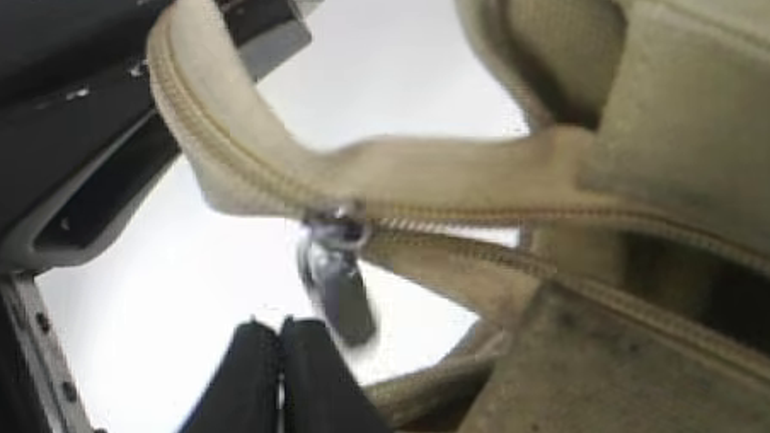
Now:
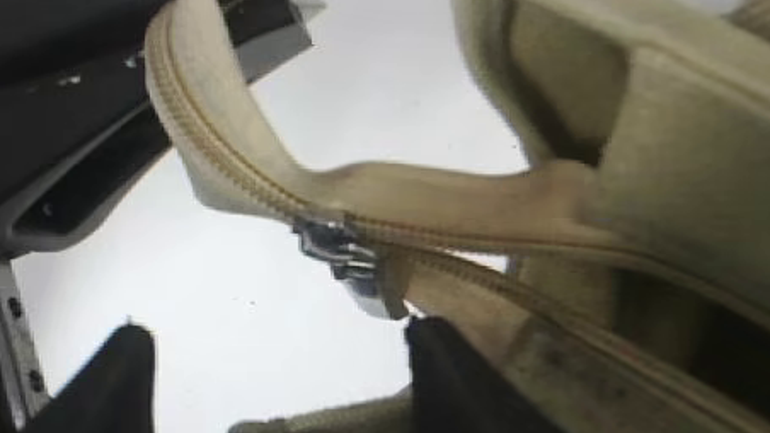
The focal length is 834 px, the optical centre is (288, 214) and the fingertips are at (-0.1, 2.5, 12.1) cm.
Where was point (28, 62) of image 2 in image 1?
[36, 82]
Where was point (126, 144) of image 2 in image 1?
[137, 153]
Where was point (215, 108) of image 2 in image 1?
[220, 106]
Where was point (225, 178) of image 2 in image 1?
[234, 175]
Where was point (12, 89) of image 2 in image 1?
[24, 108]
